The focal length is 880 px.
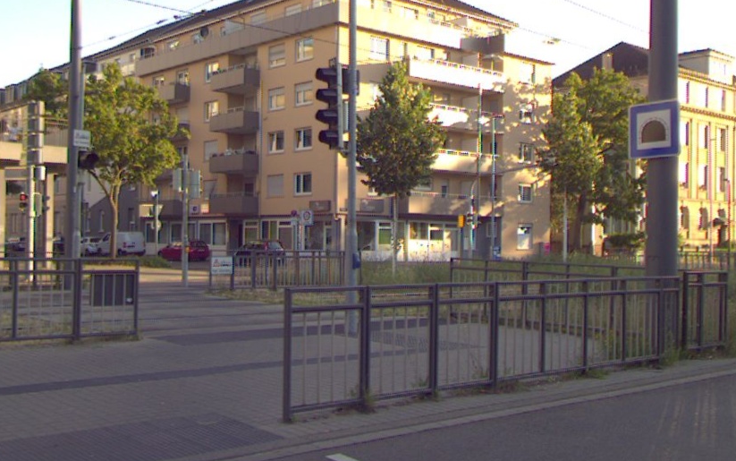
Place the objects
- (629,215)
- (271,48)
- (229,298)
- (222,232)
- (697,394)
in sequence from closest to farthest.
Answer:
1. (697,394)
2. (229,298)
3. (271,48)
4. (222,232)
5. (629,215)

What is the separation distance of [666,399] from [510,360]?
201 cm

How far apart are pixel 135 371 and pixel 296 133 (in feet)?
162

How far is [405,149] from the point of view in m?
26.6

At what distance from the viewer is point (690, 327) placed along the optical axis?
1057cm

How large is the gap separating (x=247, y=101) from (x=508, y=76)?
18495 mm

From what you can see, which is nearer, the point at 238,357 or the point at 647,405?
the point at 647,405

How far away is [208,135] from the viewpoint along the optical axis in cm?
6341

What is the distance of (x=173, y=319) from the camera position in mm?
12903

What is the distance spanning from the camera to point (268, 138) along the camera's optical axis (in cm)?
5858

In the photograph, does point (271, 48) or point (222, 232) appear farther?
point (222, 232)

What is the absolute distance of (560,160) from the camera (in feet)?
108

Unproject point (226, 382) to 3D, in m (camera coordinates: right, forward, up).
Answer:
(-1.26, 7.70, -1.29)

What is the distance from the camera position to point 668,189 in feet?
268

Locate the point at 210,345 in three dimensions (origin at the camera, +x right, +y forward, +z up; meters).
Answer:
(-1.81, 9.89, -1.24)

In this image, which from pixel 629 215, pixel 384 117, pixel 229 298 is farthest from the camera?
pixel 629 215

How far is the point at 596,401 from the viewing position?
25.2ft

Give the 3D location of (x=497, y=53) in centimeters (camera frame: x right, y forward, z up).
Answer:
(886, 6206, 1180)

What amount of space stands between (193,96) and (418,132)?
41.7 meters

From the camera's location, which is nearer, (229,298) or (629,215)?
(229,298)

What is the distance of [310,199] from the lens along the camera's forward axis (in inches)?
2153

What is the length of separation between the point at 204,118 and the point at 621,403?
192 ft

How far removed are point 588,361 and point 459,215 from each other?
135 ft
